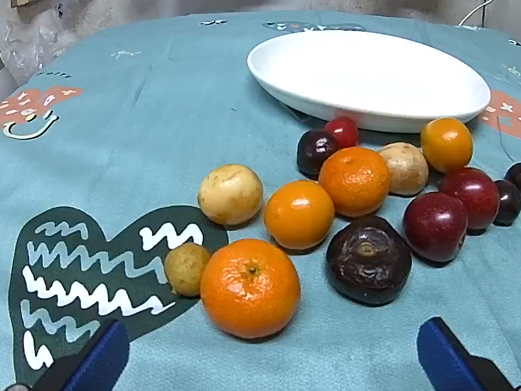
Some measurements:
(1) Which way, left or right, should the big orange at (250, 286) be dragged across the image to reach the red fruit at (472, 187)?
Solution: right
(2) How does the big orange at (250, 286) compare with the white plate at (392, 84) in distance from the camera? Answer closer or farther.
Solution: closer
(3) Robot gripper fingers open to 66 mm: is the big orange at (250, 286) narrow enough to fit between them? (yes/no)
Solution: Yes
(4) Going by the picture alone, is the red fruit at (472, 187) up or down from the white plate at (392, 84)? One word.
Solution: down
